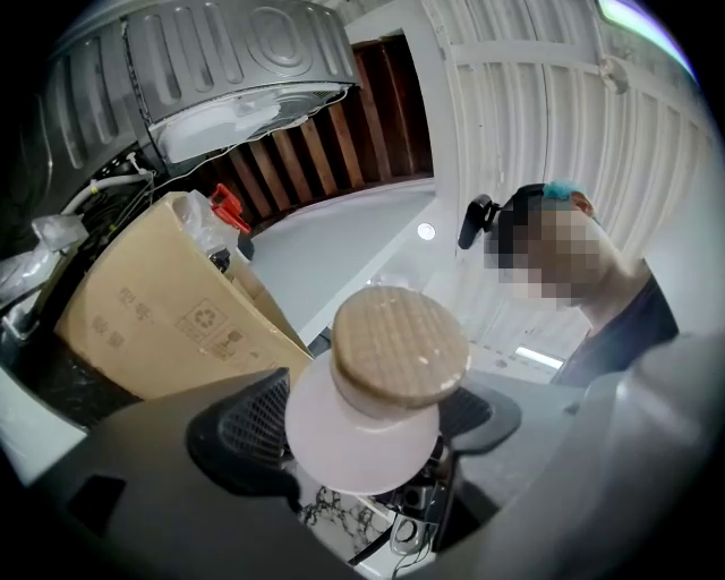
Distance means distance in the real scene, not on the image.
Point x=462, y=298 and point x=382, y=246 are 1.86 m apart.
Measured from the camera, point x=382, y=246 is 0.94 m away.
Relative to the camera, point x=421, y=165 sits at a depth of 1.32 m.
